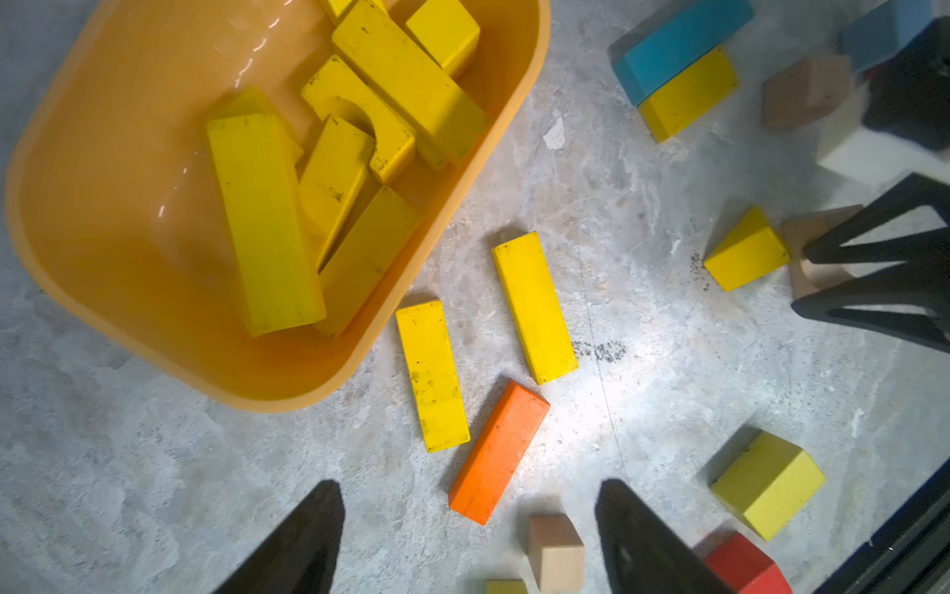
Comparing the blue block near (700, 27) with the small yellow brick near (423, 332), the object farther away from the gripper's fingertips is the blue block.
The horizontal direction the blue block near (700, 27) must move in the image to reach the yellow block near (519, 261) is left.
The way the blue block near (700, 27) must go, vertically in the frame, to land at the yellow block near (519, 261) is down.
